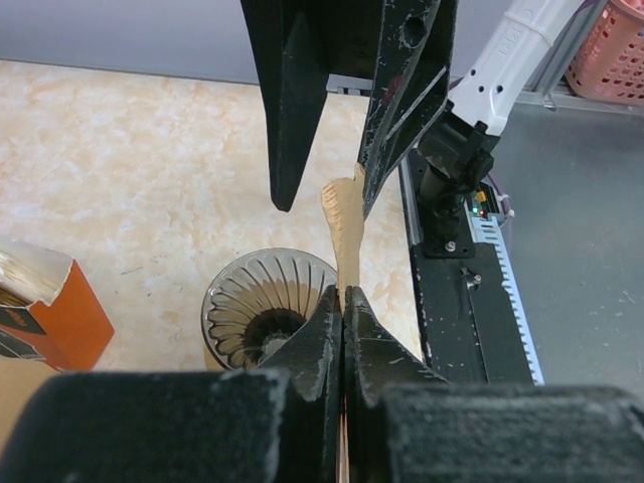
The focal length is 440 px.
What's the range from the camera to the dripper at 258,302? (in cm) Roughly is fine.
Close to 36 centimetres.

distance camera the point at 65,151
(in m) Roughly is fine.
0.61 metres from the camera.

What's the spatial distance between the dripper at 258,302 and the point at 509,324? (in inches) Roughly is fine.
12 inches or so.

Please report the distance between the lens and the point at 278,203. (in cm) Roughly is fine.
The point at 278,203 sits about 19 centimetres away.

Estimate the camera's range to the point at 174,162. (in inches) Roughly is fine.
24 inches, roughly.

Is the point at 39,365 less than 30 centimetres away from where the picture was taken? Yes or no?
Yes

